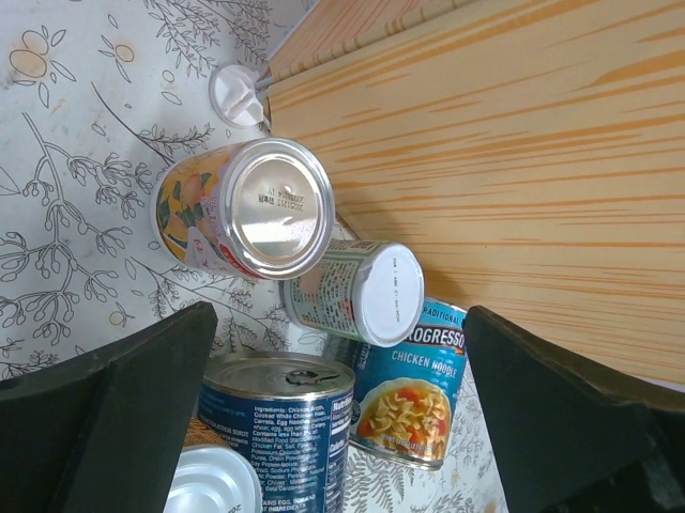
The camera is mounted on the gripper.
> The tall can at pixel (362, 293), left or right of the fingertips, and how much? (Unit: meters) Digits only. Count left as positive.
-0.013
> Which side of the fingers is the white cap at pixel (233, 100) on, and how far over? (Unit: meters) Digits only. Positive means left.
0.059
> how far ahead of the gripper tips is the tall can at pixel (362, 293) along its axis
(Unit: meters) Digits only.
0.056
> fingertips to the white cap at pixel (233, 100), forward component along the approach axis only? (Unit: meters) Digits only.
0.140
